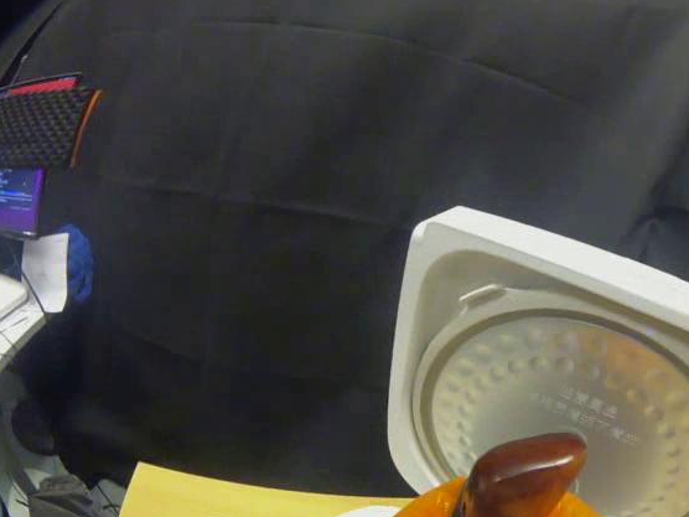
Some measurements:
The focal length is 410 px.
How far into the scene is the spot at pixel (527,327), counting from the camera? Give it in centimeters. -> 16.8
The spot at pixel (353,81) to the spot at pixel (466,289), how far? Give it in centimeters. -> 74.0
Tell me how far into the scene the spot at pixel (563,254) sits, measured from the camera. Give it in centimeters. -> 15.1
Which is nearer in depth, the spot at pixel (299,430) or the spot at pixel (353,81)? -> spot at pixel (353,81)
